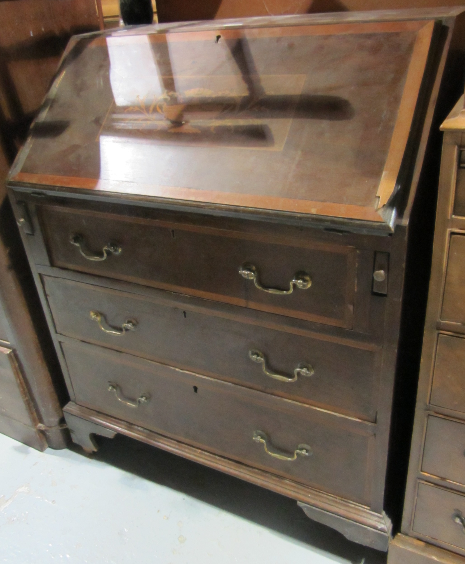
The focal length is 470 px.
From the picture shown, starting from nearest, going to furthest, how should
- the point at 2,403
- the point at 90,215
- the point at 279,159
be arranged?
1. the point at 279,159
2. the point at 90,215
3. the point at 2,403

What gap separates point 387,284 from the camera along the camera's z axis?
31.1 inches

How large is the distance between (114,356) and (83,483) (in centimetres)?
45

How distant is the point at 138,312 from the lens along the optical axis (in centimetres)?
112

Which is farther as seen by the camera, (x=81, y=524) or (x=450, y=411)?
(x=81, y=524)

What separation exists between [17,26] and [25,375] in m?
0.94

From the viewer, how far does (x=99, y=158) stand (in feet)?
3.37

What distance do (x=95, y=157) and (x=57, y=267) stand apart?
0.31 metres

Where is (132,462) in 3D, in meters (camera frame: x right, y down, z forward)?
(-0.31, 0.56, 1.45)

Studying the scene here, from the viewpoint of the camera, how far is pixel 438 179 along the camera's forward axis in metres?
0.75

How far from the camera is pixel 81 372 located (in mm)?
1332

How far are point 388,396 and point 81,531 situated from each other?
0.90m

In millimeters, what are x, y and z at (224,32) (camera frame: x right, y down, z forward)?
(-19, -554, 1047)

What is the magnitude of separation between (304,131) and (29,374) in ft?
3.45

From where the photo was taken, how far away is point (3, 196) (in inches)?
46.8

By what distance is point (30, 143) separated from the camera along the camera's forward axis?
112 cm

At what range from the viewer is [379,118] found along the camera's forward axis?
824 mm

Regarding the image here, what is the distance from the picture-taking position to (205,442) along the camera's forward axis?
121 cm

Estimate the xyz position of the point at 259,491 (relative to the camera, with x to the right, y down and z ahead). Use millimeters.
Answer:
(76, 600, 1353)

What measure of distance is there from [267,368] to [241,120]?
1.68 ft

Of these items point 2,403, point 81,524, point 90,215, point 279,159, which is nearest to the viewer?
point 279,159

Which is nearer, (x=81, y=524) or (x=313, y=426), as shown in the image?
(x=313, y=426)
